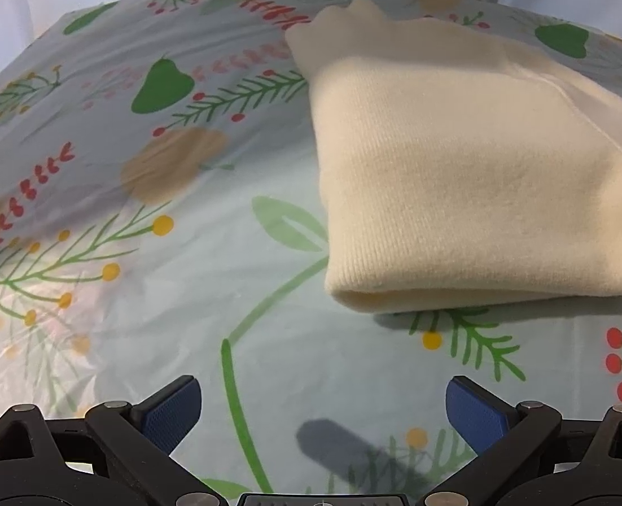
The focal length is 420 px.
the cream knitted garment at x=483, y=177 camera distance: 190 millimeters
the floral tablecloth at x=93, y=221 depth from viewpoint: 258 millimeters
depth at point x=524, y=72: 261 millimeters
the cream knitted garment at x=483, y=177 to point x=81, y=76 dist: 409 millimeters
